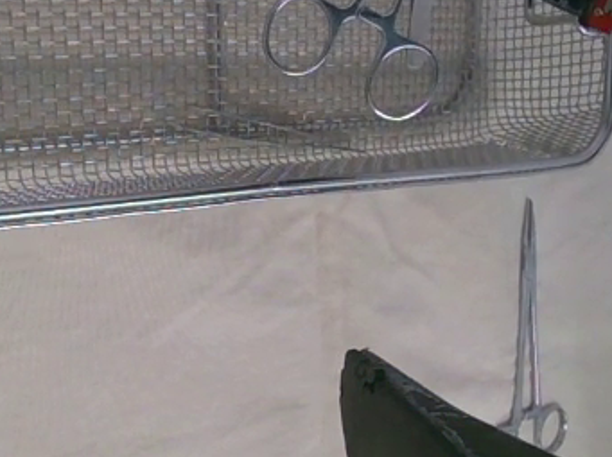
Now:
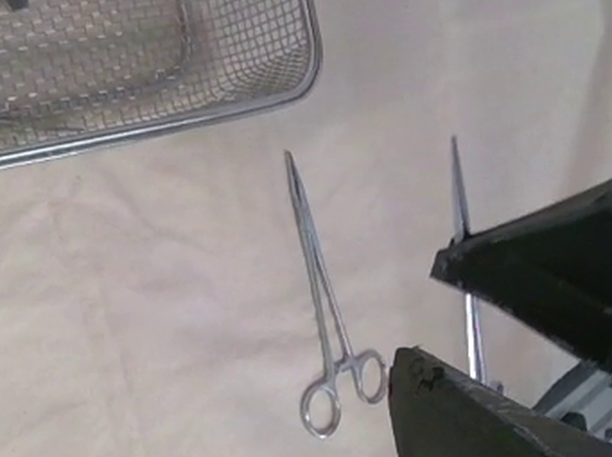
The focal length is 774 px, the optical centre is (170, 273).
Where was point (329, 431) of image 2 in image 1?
out of view
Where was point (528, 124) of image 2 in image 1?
out of view
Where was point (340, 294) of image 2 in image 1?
[542, 344]
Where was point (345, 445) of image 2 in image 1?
out of view
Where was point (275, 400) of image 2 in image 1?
hidden
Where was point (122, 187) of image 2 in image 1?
[382, 210]
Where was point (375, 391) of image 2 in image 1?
[551, 443]
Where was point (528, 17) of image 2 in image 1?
out of view
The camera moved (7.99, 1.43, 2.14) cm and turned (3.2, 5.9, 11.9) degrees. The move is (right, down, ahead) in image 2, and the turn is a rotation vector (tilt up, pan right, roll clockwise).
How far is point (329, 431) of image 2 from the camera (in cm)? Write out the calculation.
Same point in image 1: out of view, so can't triangulate
Estimated depth ≈ 44.5 cm
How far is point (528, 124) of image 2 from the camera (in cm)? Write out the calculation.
Same point in image 1: out of view, so can't triangulate
Estimated depth ≈ 57.0 cm
